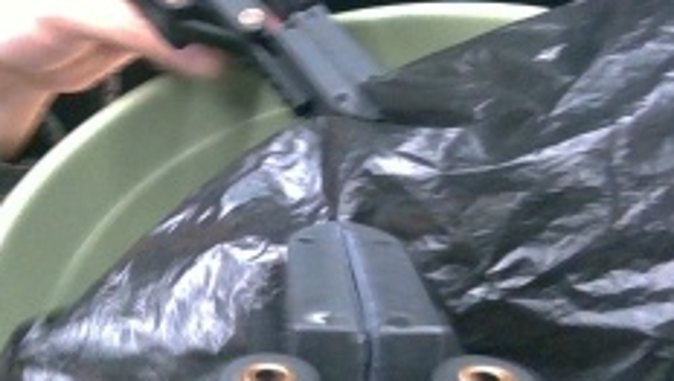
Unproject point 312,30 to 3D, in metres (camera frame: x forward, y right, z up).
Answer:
(0.187, -0.008, 0.046)

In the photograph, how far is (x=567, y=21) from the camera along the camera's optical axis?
6.70 inches

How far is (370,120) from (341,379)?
0.09 metres

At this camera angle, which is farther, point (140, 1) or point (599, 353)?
point (140, 1)

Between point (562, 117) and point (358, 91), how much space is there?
0.06 metres

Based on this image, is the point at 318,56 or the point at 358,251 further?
the point at 318,56

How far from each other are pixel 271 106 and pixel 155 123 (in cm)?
4.8

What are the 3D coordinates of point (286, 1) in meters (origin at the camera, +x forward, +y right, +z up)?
(0.196, -0.016, 0.058)

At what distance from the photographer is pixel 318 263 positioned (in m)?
0.09

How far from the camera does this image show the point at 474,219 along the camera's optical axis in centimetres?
12.2

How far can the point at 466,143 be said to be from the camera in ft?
0.46

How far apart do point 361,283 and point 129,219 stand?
0.16 metres

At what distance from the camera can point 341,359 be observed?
0.08 metres

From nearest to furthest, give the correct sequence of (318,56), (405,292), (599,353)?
(405,292) → (599,353) → (318,56)

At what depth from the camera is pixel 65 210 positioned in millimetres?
206

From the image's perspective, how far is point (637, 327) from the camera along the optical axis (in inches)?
4.52

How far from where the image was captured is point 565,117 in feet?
0.46

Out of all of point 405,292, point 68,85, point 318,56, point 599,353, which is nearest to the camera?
point 405,292

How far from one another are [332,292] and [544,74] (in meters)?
0.10

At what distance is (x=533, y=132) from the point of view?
0.14 metres

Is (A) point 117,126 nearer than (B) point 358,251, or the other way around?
(B) point 358,251

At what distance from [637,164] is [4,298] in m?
0.17

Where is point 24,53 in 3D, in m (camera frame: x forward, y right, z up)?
(0.239, -0.122, 0.054)
